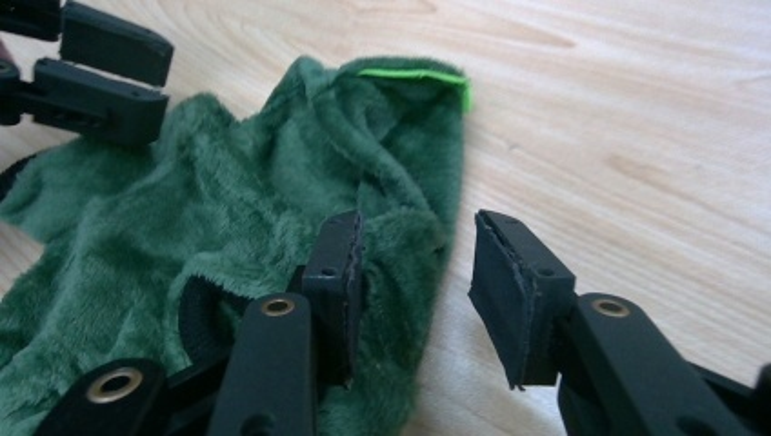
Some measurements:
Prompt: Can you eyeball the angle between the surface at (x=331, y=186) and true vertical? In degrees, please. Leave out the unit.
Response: 85

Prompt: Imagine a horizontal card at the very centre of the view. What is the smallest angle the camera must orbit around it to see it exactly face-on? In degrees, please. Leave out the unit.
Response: 29

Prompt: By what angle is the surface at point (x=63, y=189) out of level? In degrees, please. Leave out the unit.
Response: 19

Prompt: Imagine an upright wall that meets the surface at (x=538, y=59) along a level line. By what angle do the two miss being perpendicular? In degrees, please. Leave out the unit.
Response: 0

